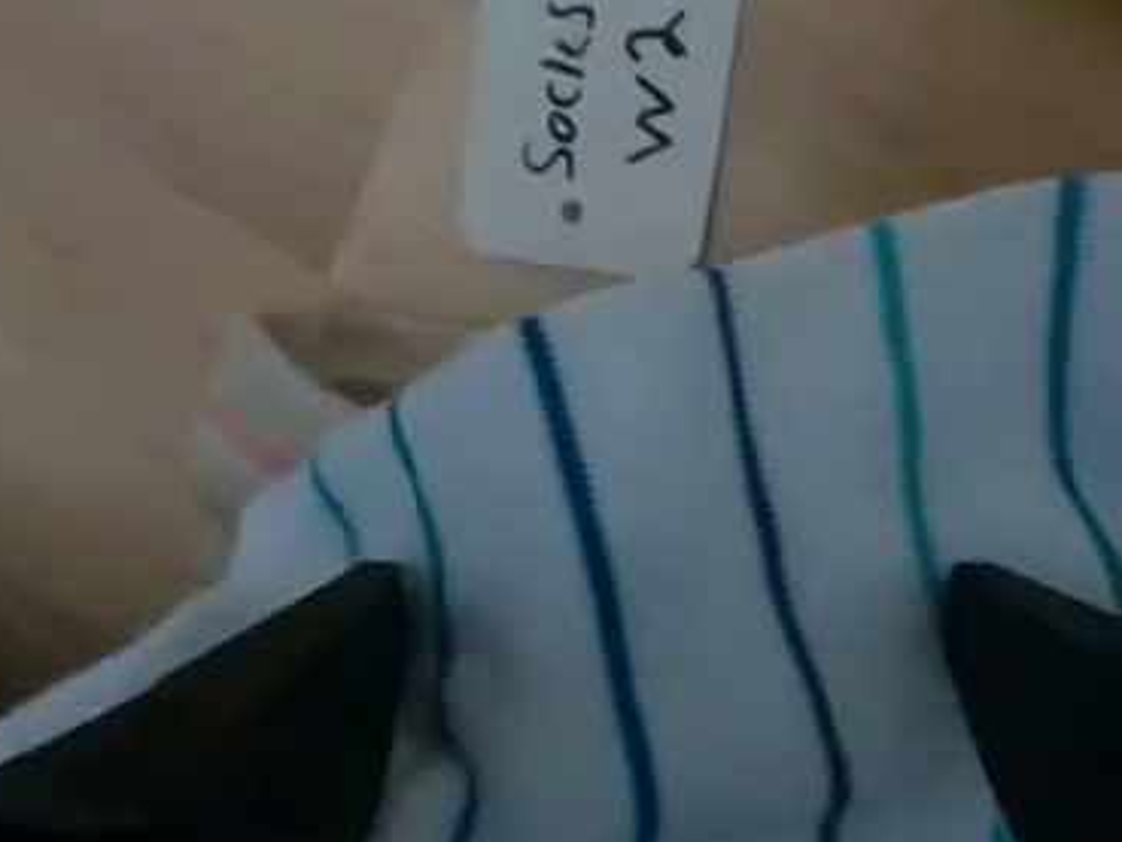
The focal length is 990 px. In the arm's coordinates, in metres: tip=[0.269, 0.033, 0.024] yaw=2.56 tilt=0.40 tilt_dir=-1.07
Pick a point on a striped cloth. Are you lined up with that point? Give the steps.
Striped cloth: pixel (679, 493)
Going straight down, the gripper lands at: (694, 595)
Offset right in the picture ≈ -0.001 m
Offset up in the picture ≈ 0.011 m
Picture right, in the arm's axes = (cos(yaw), sin(yaw)) = (cos(2.56), sin(2.56)) = (-0.836, 0.549)
Picture up, in the arm's axes = (-sin(yaw), cos(yaw)) = (-0.549, -0.836)
Move = offset right × picture right + offset up × picture up = -0.001 × (-0.836, 0.549) + 0.011 × (-0.549, -0.836) = (-0.005, -0.010) m
New position = tip + move = (0.269, 0.033) + (-0.005, -0.010) = (0.264, 0.023) m
Distance to move = √((-0.005)² + (-0.010)²) = 0.011 m
Lined up (within 0.02 m)? 0.011 < 0.02, so yes
